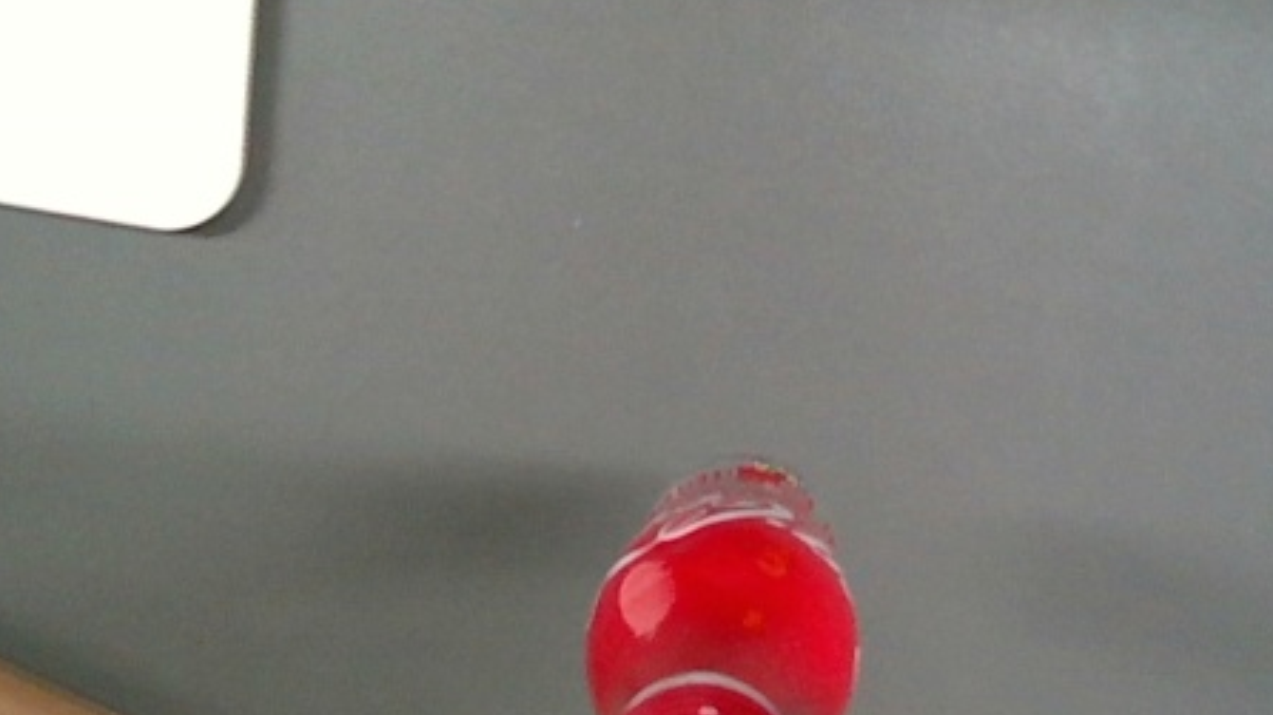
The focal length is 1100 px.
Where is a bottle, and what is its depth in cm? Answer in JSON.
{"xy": [721, 639], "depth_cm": 16.9}
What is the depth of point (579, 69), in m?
0.497
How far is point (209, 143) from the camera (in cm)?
50.3
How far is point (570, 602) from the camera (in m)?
0.546
